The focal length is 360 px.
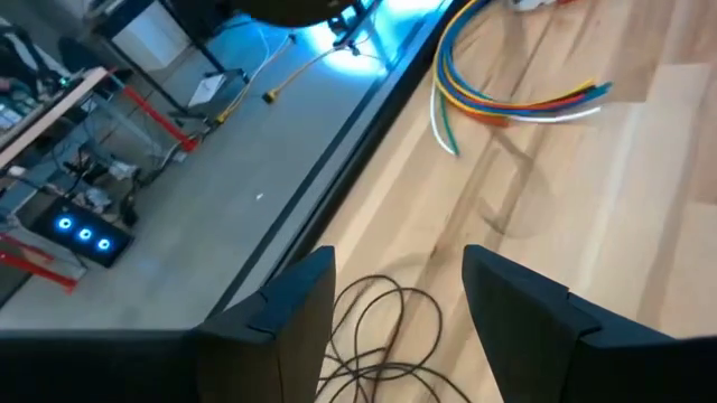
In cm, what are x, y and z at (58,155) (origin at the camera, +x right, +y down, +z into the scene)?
(-222.3, -36.7, 263.2)

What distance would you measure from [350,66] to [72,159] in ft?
7.309

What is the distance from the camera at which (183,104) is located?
3.183 metres

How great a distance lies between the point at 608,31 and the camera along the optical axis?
413 mm

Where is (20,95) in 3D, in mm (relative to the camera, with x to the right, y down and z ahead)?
(-2170, -697, 2287)

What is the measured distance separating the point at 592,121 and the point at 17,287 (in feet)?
12.543

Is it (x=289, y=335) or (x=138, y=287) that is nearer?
(x=289, y=335)

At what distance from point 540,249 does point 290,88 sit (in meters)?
2.653

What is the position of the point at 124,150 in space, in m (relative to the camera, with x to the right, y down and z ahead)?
(-2.043, -0.471, 3.101)

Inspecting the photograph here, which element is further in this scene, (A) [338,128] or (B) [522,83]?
(A) [338,128]

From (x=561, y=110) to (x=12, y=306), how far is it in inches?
142.08

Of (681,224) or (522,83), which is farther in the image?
(522,83)

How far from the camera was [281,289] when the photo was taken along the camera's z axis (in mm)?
76

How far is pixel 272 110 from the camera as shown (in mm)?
2626

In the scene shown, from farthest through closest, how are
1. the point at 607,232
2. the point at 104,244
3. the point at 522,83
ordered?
the point at 104,244, the point at 522,83, the point at 607,232

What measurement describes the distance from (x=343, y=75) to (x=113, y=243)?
186.2cm

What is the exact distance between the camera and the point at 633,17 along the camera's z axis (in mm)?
409

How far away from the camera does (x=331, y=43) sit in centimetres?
286.3

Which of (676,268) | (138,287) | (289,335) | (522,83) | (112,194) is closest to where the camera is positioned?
(289,335)

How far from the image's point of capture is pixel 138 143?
3096mm

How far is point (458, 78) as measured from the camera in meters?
0.474

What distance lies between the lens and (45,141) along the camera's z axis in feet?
8.195

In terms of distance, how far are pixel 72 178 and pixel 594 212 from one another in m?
3.468
